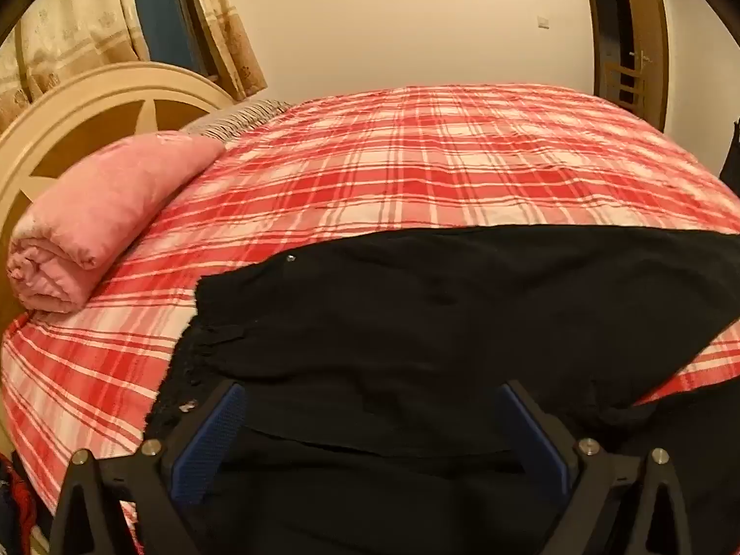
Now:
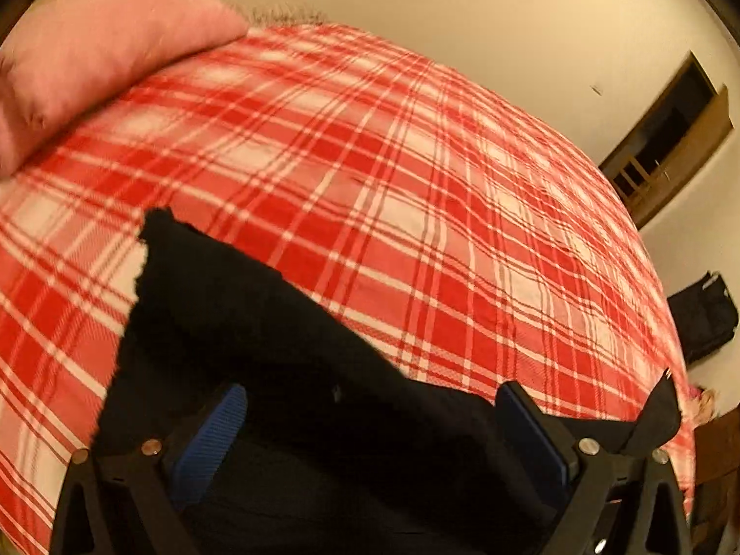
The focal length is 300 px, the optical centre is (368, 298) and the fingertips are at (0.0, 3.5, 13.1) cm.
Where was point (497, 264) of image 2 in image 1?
[468, 208]
